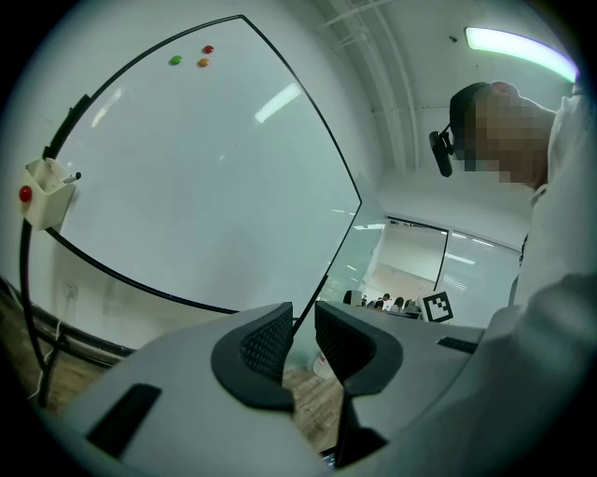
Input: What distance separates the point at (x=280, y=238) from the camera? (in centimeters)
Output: 54 cm
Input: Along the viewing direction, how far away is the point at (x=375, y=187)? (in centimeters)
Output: 212 cm
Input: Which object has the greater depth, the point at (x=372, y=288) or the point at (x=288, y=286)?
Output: The point at (x=372, y=288)
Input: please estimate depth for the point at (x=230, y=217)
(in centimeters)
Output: 40 cm
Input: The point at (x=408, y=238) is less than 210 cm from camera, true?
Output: Nope
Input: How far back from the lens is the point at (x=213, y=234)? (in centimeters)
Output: 37 cm
